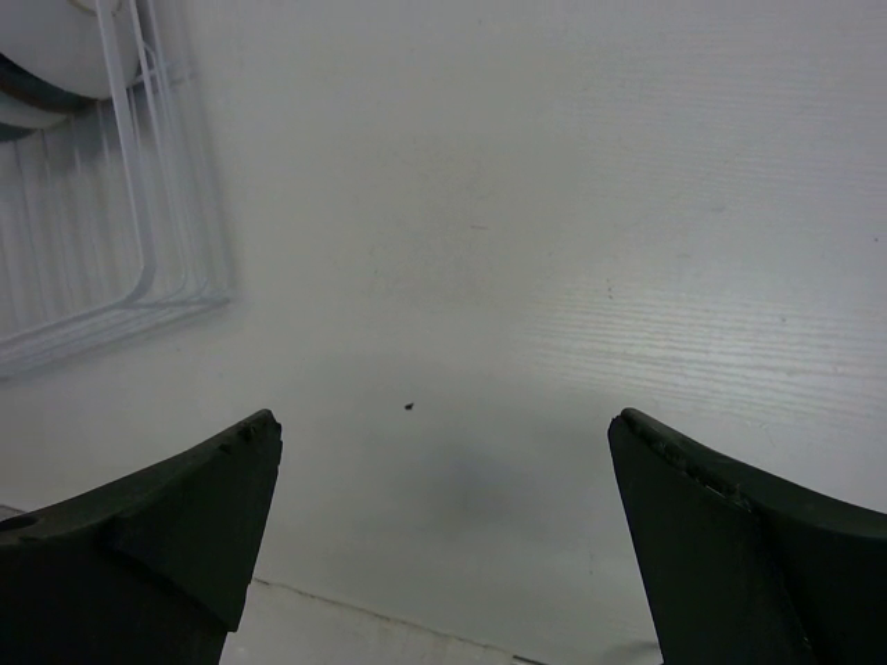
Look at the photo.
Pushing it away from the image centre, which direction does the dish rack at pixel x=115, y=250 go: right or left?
left
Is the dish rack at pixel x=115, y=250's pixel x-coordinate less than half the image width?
yes
